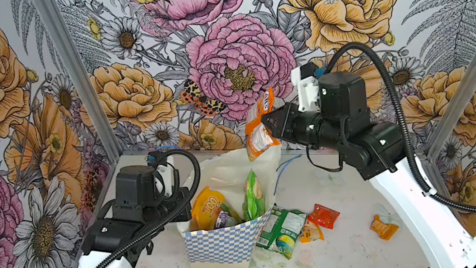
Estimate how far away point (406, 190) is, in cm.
47.3
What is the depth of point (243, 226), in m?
0.72
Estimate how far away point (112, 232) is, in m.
0.50
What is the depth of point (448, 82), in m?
1.06
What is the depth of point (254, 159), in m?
0.77
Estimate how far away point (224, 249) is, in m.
0.77
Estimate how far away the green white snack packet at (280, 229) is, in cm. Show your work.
Edges: (271, 249), (289, 209)
Physical size ≈ 13.4 cm
Apparent size = √((289 - 271)² + (249 - 209)²) = 44 px
Focal length ≈ 330 px
Distance = focal length × physical size / apparent size = 330 × 13.4 / 44 = 100.5 cm
